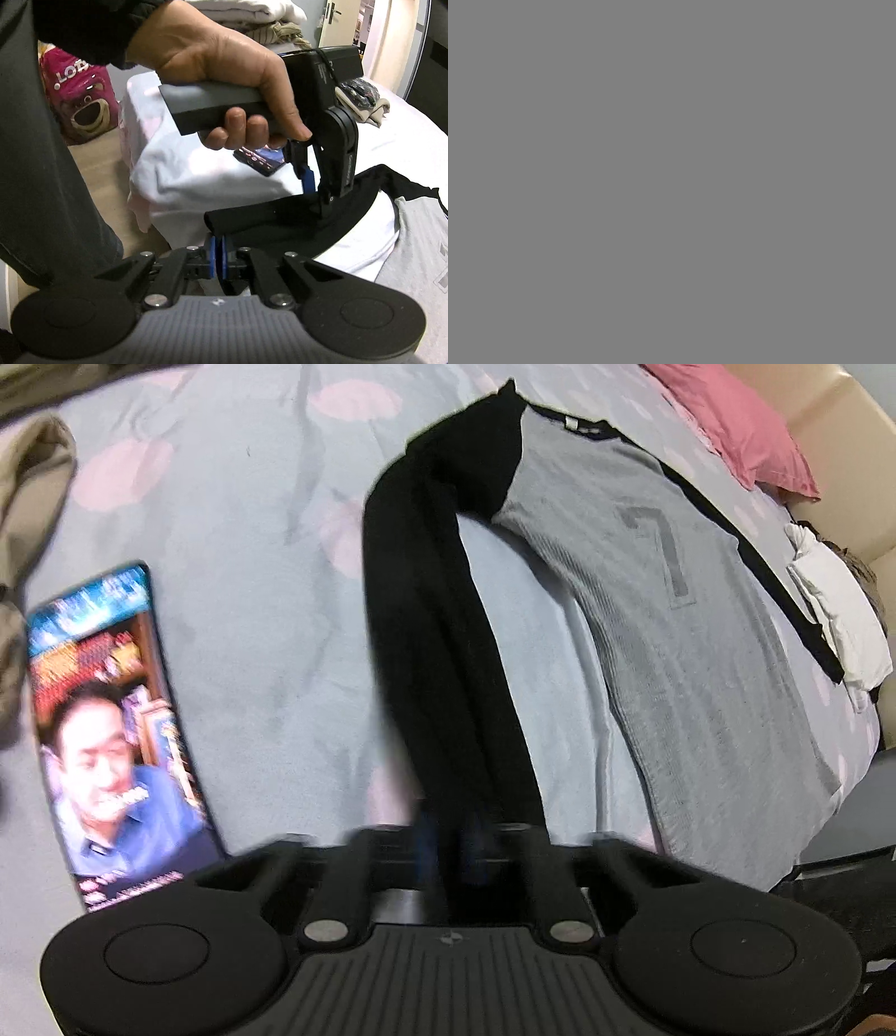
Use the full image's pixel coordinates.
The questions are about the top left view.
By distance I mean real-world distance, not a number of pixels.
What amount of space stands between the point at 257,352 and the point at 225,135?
145 mm

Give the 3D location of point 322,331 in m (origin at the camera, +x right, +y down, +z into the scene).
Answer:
(0.025, 0.038, 0.040)

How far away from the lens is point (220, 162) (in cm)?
32.9

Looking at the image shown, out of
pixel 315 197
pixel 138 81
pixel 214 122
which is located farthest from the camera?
pixel 138 81

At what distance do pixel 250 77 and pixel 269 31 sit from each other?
0.244 m

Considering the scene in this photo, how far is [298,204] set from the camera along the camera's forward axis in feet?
0.861

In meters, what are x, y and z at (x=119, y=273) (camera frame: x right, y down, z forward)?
(-0.040, 0.035, 0.069)

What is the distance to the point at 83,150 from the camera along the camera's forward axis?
101.3 cm

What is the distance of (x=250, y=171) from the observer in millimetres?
319

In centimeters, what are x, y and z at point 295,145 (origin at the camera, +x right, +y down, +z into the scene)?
(8.6, -4.4, 24.2)

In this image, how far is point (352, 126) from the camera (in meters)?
0.151

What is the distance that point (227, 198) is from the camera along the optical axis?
0.280 meters

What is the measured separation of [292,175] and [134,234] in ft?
2.043

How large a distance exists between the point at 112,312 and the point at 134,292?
1.7cm

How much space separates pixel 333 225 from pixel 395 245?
12.1 centimetres

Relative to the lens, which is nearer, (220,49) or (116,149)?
(220,49)

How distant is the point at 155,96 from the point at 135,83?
0.171 meters

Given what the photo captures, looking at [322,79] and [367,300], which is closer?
[367,300]

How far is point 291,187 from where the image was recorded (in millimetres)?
301

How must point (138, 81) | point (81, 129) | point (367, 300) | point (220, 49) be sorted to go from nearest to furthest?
1. point (367, 300)
2. point (220, 49)
3. point (138, 81)
4. point (81, 129)

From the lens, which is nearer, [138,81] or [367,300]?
[367,300]

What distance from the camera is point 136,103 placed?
18.68 inches

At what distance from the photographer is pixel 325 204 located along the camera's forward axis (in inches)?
9.17
